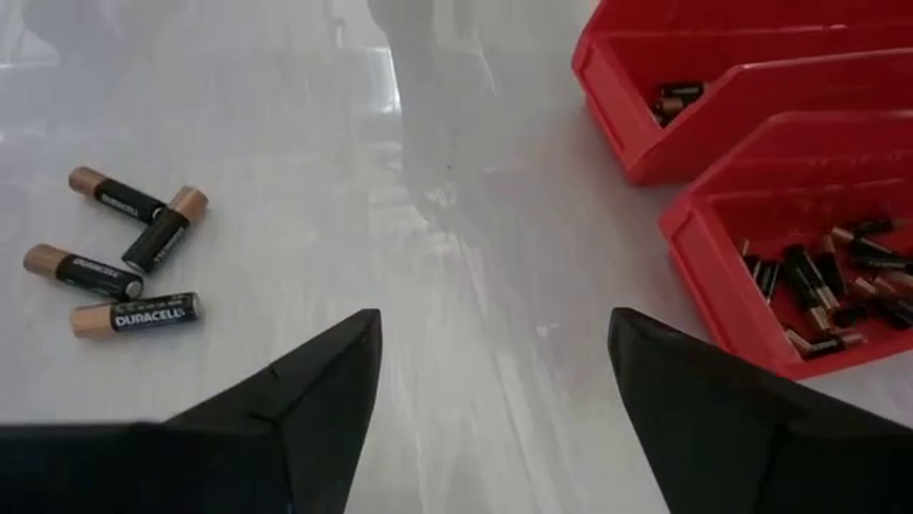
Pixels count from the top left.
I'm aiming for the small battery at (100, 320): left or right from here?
Left, as far as I can tell.

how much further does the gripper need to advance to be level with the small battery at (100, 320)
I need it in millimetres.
The small battery at (100, 320): 81 mm.

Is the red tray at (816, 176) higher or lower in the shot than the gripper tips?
In the shot, the red tray at (816, 176) appears higher than the gripper tips.

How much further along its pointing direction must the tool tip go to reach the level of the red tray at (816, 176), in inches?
The red tray at (816, 176) is 6 in ahead.

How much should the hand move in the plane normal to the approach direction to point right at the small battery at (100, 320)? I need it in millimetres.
Shift 165 mm left and 42 mm down.

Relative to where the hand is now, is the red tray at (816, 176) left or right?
I'd say right.

